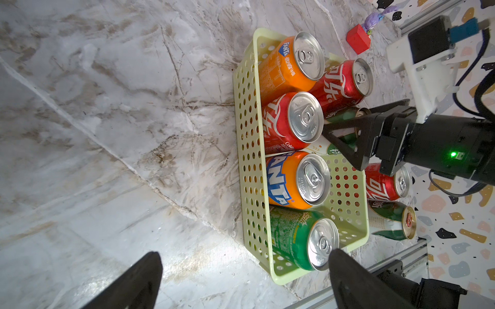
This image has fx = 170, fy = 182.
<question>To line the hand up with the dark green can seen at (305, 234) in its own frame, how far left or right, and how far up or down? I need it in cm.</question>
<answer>Right: 6.6 cm / down: 6.4 cm.</answer>
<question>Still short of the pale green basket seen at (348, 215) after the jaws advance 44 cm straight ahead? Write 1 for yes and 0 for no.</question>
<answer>0</answer>
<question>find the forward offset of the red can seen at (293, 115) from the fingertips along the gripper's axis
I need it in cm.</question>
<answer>Approx. 12.8 cm.</answer>
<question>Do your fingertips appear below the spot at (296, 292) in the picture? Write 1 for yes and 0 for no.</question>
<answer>0.</answer>
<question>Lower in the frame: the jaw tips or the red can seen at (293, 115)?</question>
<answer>The jaw tips.</answer>
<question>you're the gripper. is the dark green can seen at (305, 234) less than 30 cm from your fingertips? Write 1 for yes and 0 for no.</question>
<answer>1</answer>
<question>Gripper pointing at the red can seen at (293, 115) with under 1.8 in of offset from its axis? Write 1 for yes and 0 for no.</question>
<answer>0</answer>
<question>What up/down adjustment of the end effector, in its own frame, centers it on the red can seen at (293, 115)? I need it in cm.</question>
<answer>Up: 4.4 cm.</answer>
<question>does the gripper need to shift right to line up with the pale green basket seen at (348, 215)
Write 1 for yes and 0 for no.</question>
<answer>1</answer>
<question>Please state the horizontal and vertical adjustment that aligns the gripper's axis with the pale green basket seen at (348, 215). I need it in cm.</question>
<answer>Right: 19.1 cm / down: 14.0 cm.</answer>
